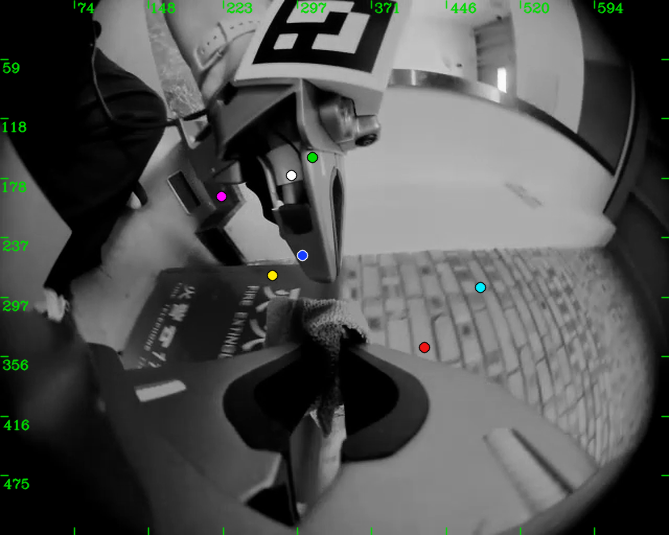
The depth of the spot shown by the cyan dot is 36.8 cm.
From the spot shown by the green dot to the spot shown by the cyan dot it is 55.5 cm.
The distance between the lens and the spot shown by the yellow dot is 26.6 cm.
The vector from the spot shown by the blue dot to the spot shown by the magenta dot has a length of 70.3 cm.
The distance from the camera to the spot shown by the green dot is 6.7 cm.
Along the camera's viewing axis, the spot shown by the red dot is 31.0 cm out.
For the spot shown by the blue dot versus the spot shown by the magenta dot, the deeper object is the spot shown by the magenta dot.
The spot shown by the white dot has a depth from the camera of 7.3 cm.
